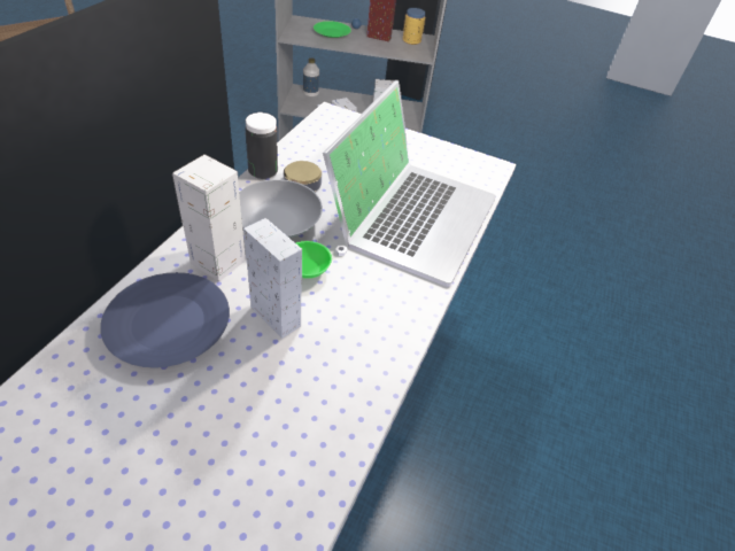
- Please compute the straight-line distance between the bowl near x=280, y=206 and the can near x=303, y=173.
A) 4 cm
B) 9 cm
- B
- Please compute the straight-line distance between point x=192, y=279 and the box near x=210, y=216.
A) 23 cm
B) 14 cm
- B
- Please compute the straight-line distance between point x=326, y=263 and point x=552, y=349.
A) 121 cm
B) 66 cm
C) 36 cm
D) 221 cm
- A
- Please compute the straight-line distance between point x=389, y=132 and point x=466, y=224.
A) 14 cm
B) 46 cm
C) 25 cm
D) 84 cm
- C
